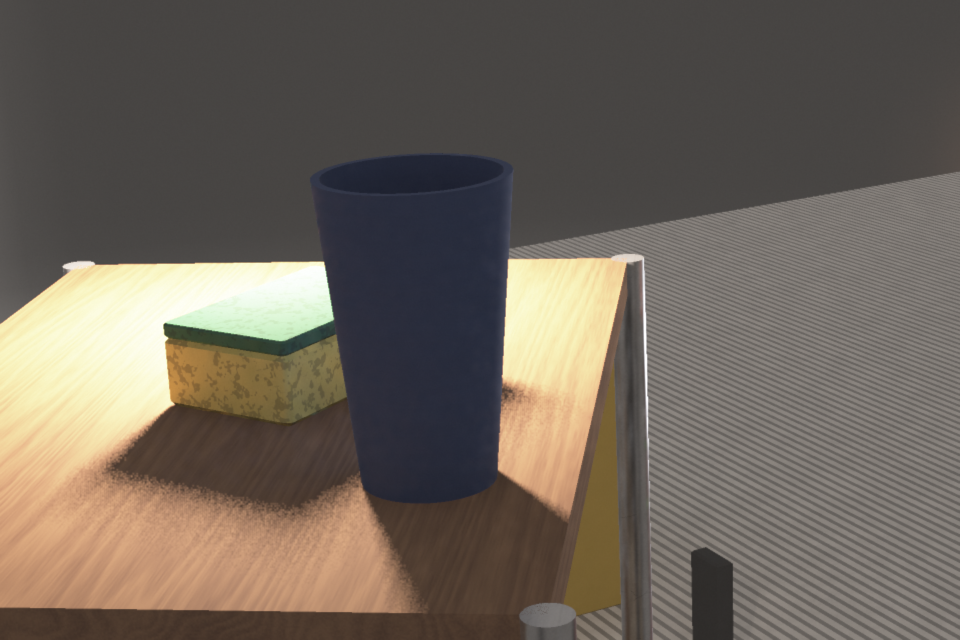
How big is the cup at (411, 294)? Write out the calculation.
Real size ≈ 11.9 cm
Edge pixels: (411, 154), (411, 502)
Size in the image = 502 − 154 = 348 px
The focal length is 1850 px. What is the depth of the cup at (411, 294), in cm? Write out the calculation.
Depth = focal length × real size / size in the image = 1850 × 11.9 / 348 = 63.3 cm
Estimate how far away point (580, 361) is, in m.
0.753
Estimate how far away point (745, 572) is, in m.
3.589
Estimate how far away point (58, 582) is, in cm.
56.6
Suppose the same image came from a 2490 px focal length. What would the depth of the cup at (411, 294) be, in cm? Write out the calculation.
Depth = focal length × real size / size in the image = 2490 × 11.9 / 348 = 85.1 cm
